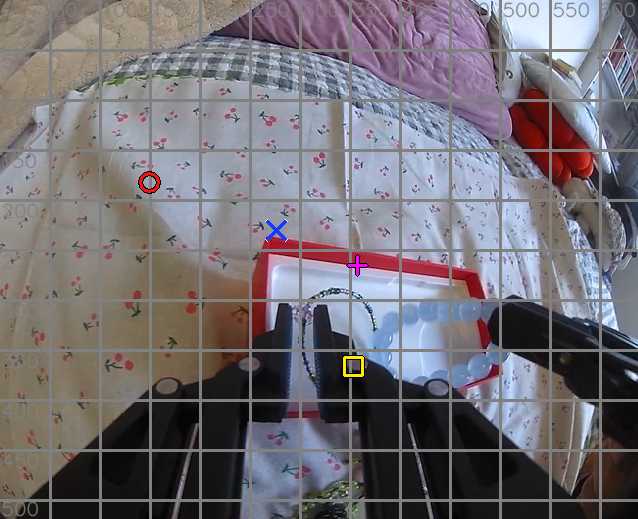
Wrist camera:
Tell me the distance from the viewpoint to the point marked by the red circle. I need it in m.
About 0.160m from the camera.
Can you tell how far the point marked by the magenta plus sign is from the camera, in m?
About 0.167m from the camera.
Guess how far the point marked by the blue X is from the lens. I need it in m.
0.197m, roughly.
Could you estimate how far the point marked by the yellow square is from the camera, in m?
Somewhere near 0.078m.
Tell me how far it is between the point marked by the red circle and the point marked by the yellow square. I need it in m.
~0.182m
